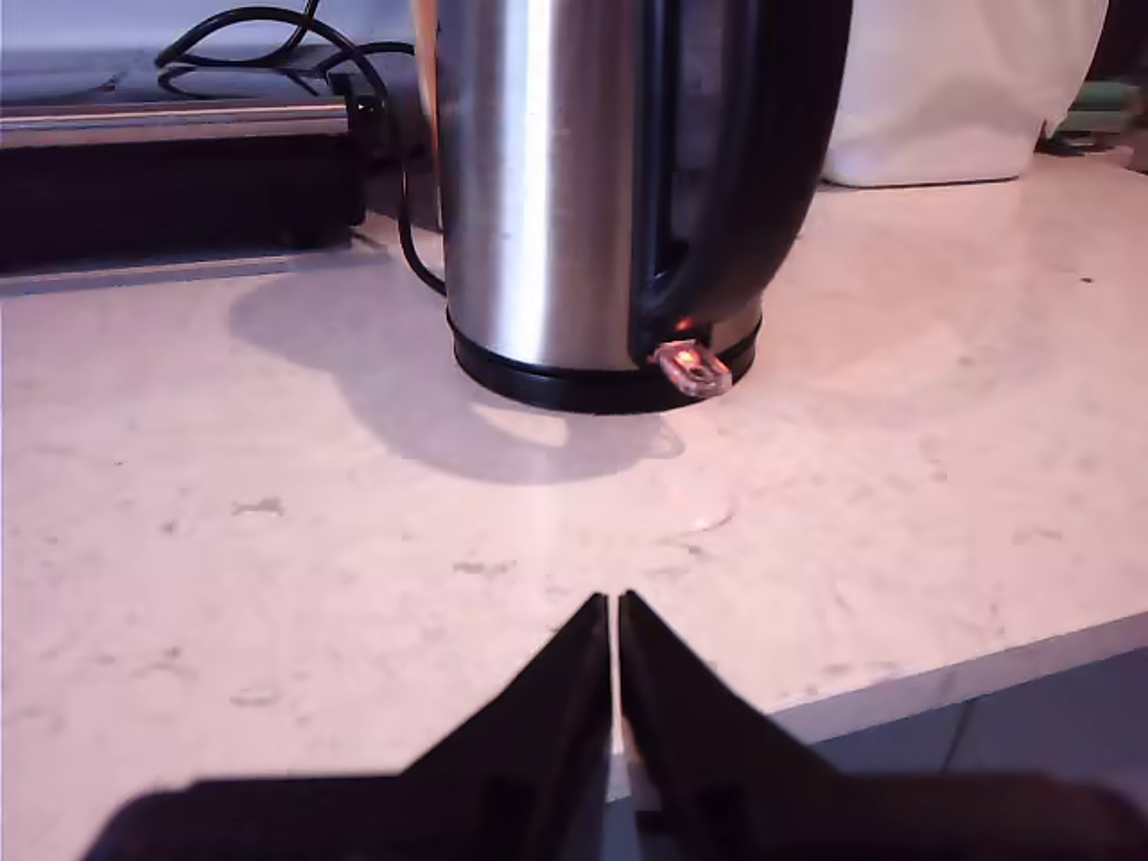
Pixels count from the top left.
Based on this photo, what's the distance between the small switch near [693, 370] and the kettle near [537, 178]? Report lengths in cm. Format: JSON Answer: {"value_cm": 9.2}
Before I do anything, I need to know how wide the small switch is. Report lengths in cm. Format: JSON Answer: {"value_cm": 2.0}
Actual length of the small switch, please. Report lengths in cm. Format: JSON Answer: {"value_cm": 2.9}
What's nearer the camera in this picture, the small switch or the curved black handle? Format: JSON Answer: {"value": "curved black handle"}
So how far away from us is the kettle in this picture? Report lengths in cm. Format: JSON Answer: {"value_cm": 29.4}
